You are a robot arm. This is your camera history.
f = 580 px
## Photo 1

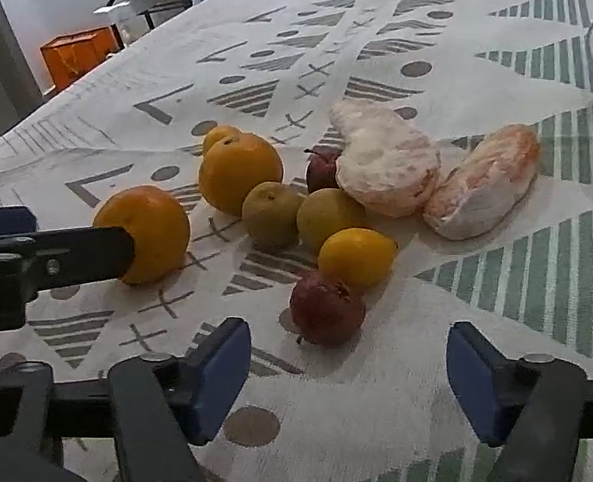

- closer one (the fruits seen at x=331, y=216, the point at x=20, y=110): The fruits seen at x=331, y=216.
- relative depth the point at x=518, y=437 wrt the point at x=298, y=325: -12.2cm.
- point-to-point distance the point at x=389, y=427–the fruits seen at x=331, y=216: 8.8cm.
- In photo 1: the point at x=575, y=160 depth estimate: 22.9cm.
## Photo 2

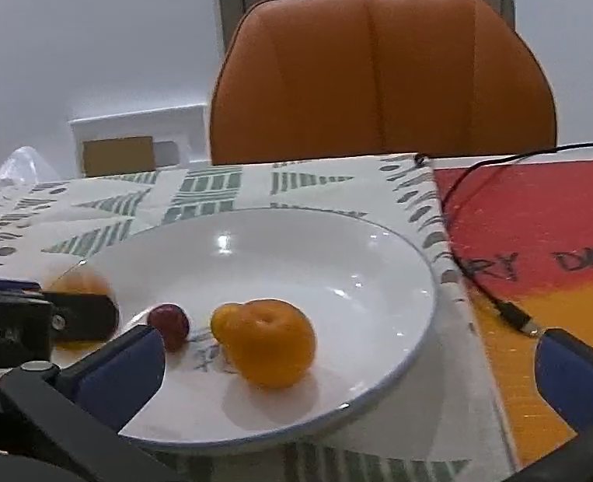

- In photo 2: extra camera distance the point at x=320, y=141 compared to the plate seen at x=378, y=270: 47.1cm.
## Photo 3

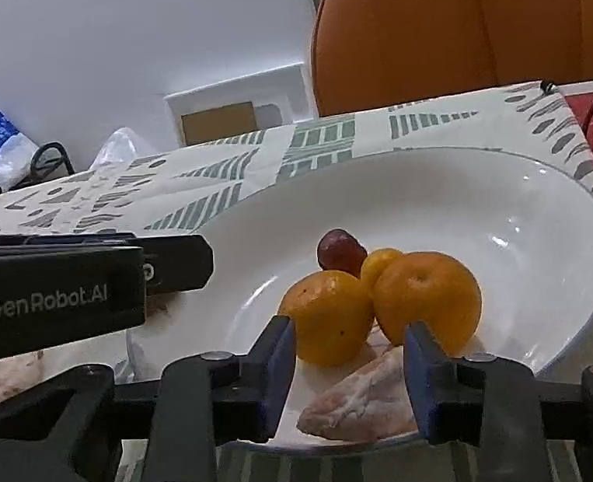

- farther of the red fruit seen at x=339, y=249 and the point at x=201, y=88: The point at x=201, y=88.
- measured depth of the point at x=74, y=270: 11.3cm.
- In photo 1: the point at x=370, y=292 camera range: 20.8cm.
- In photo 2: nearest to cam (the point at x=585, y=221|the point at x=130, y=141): The point at x=585, y=221.
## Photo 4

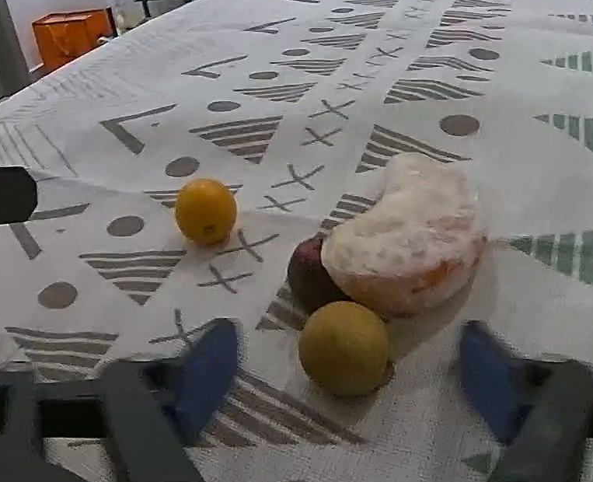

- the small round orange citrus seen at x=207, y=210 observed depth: 22.0cm.
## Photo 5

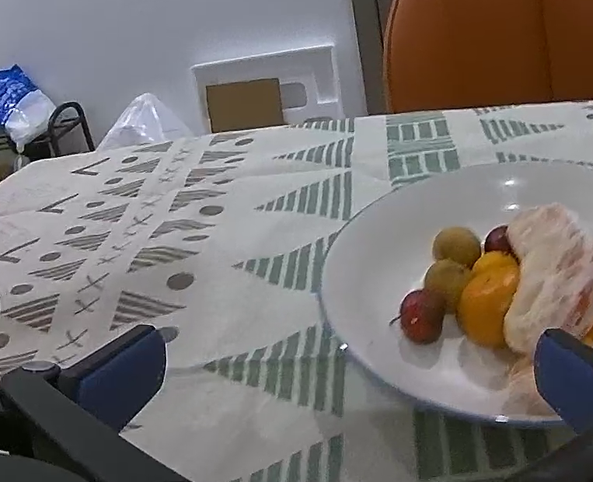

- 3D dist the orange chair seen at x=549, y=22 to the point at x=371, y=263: 59.8cm.
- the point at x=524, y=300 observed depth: 22.5cm.
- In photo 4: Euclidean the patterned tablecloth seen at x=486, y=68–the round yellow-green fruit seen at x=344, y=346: 21.7cm.
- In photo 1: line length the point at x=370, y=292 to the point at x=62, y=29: 276.2cm.
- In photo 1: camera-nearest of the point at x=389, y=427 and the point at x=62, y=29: The point at x=389, y=427.
